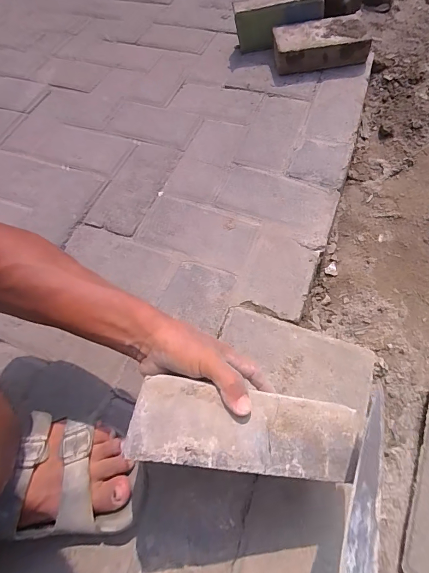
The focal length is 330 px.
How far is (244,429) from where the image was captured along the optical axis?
32.6cm

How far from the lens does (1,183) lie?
687 mm

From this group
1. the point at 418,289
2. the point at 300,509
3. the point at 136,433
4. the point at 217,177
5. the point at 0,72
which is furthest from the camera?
the point at 0,72

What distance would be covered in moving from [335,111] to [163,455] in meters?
0.629

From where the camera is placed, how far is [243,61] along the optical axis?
27.48 inches

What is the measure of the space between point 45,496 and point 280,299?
344mm

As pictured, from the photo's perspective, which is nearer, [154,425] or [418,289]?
[154,425]

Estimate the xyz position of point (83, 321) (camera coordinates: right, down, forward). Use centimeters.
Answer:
(-12.3, 2.5, 35.6)

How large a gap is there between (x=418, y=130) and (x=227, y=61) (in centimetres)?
47.3

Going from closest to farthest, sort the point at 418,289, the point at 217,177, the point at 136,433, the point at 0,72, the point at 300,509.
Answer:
the point at 136,433 → the point at 300,509 → the point at 418,289 → the point at 217,177 → the point at 0,72

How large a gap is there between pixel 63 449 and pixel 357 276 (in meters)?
0.461

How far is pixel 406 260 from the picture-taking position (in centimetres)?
52.4

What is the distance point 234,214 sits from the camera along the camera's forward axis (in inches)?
22.31

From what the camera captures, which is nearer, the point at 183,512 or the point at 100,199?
the point at 183,512

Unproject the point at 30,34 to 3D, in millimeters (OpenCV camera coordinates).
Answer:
(-523, -726, 881)

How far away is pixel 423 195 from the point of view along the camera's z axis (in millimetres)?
550

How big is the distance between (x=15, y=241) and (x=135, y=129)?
0.424 meters

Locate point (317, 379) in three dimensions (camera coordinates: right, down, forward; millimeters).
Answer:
(138, 111, 452)

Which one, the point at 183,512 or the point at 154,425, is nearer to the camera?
the point at 154,425

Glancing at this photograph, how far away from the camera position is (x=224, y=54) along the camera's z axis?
725 mm

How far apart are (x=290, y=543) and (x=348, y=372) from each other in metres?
0.182

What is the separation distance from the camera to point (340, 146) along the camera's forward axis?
55.8 cm

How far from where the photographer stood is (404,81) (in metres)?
0.632
